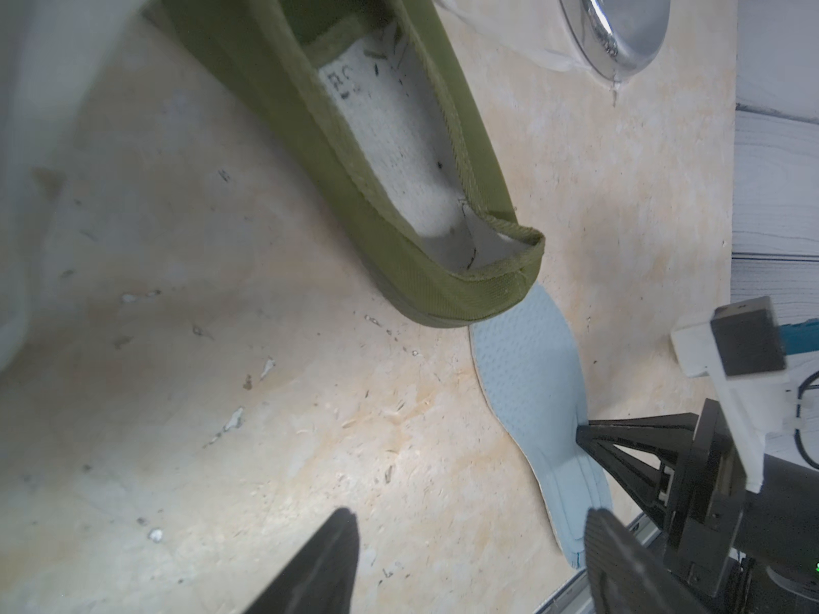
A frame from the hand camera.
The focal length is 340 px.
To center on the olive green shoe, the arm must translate left.
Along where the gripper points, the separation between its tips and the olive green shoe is 12.5 cm.
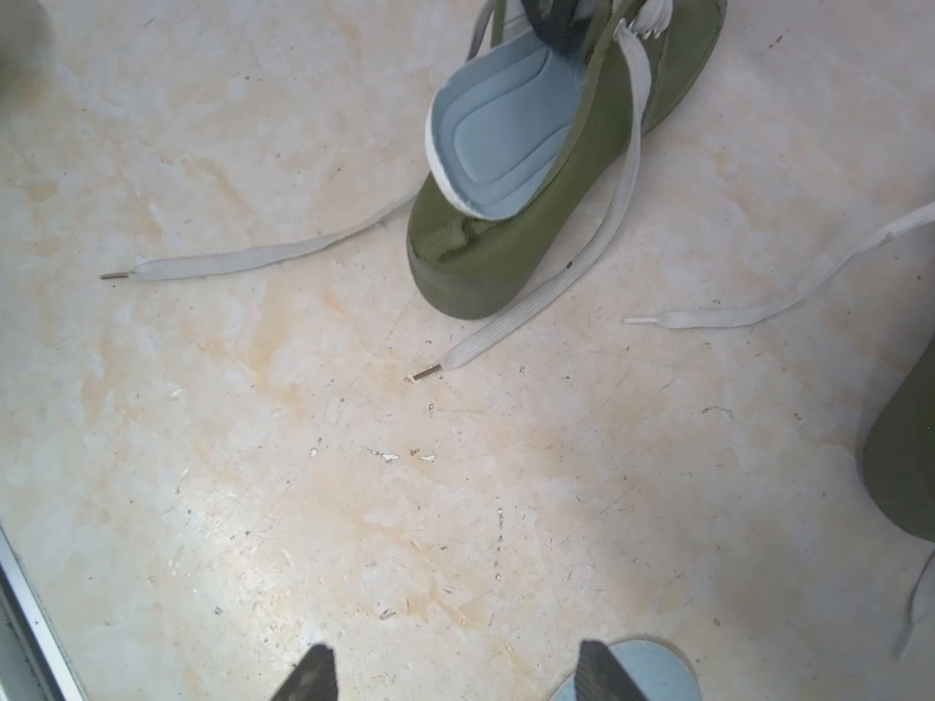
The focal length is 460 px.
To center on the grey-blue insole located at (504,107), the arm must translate right.
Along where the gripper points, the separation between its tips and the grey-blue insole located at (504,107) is 20.2 cm.
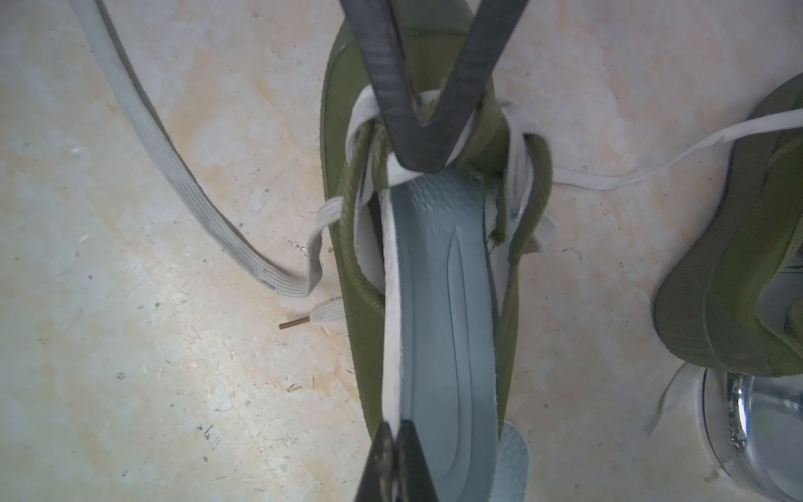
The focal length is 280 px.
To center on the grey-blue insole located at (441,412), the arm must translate right.
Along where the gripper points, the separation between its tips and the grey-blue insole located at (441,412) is 1.3 cm.
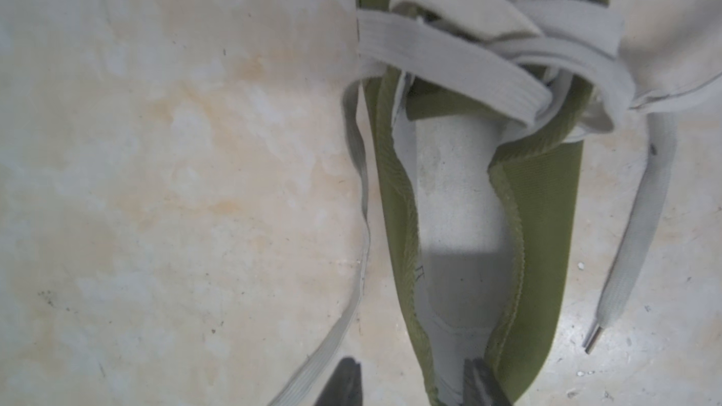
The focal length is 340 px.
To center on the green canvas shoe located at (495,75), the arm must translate right.
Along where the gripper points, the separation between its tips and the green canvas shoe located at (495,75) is 2.6 cm.
